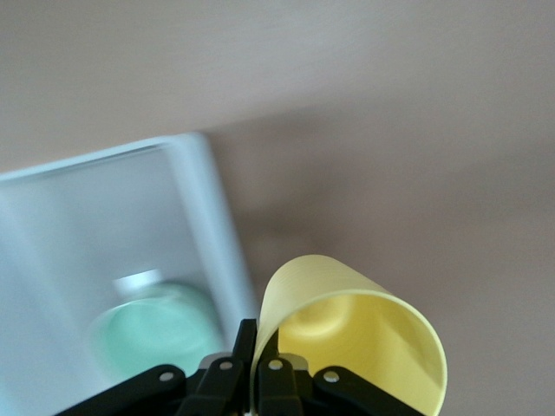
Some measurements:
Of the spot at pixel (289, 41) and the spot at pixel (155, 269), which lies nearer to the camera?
spot at pixel (289, 41)
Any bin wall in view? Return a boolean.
true
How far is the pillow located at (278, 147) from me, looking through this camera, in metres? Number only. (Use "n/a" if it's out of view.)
n/a
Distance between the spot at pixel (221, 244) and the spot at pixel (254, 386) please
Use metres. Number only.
0.221
